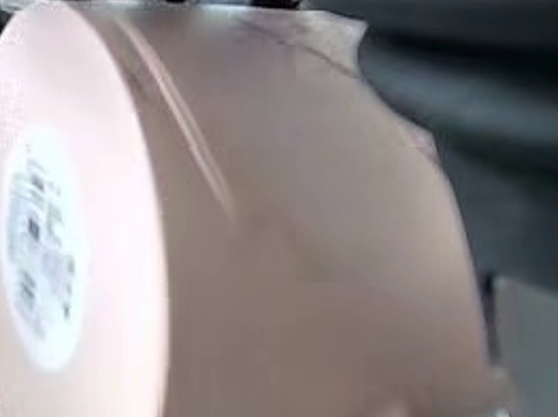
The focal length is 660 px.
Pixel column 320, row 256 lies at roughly 8.8cm from the camera.
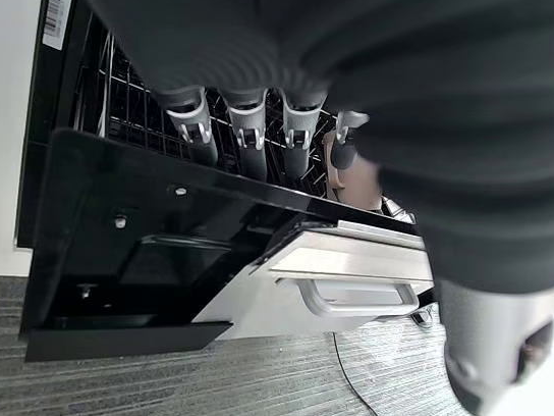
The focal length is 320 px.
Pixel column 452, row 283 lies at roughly 7.4cm from the camera.
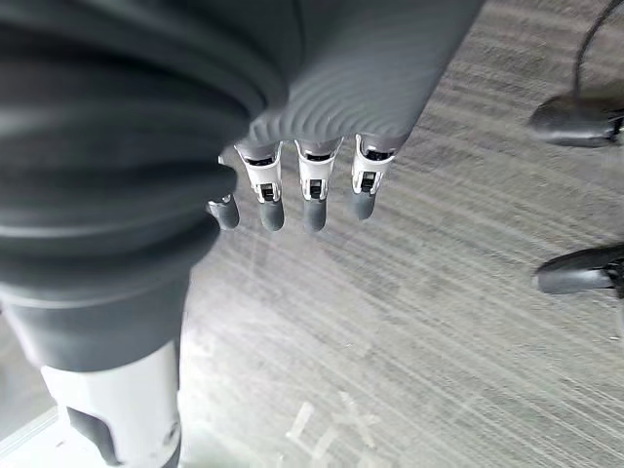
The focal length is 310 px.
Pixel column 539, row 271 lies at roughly 54.9cm from the camera.
